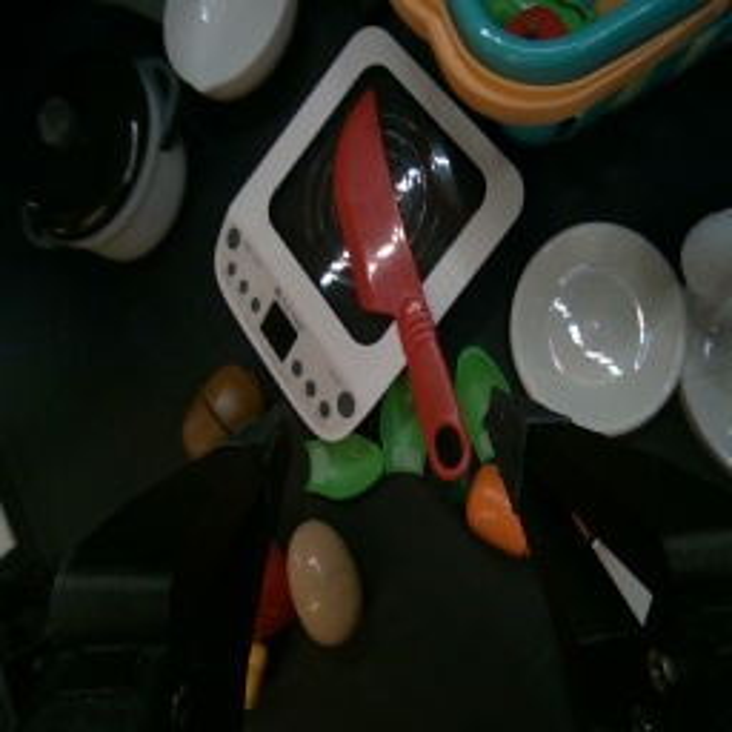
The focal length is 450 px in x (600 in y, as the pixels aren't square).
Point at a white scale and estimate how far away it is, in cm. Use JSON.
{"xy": [281, 321], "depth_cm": 30.1}
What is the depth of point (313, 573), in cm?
26.9
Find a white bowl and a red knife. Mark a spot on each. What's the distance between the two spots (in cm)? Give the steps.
White bowl: pixel (596, 315), depth ≈ 27.3 cm
Red knife: pixel (433, 387), depth ≈ 26.3 cm
Offset across the image ≈ 10.7 cm
Depth offset = 27.3 - 26.3 = 1.0 cm
Total distance = √(offset across the image² + depth offset²) = √(10.7² + 1.0²) = 10.7 cm
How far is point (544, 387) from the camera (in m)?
0.275
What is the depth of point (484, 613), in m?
0.272
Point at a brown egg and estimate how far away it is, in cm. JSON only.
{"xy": [324, 587], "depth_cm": 26.6}
